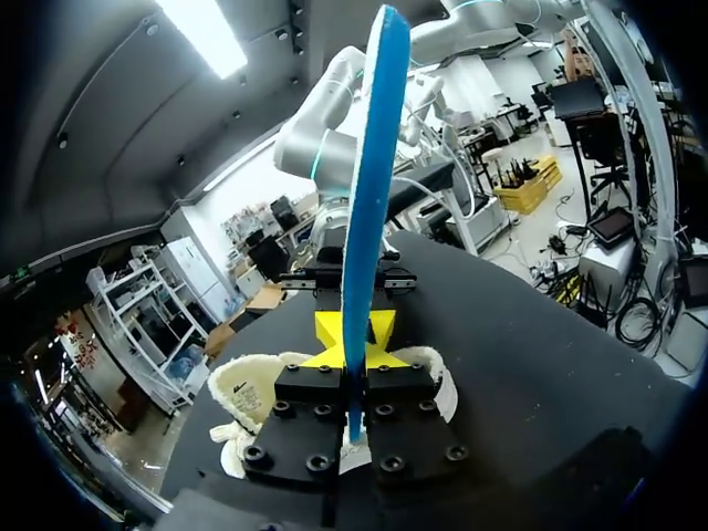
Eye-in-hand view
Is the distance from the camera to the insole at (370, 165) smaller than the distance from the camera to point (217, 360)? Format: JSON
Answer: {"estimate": true}
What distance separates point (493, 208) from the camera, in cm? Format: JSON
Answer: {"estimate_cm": 153.4}
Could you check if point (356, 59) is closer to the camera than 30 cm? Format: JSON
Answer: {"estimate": false}
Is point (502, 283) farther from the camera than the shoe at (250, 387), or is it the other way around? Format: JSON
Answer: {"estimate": "point (502, 283)"}
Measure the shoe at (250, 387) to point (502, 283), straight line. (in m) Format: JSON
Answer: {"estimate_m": 0.290}
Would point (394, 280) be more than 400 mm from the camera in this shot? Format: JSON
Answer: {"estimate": false}
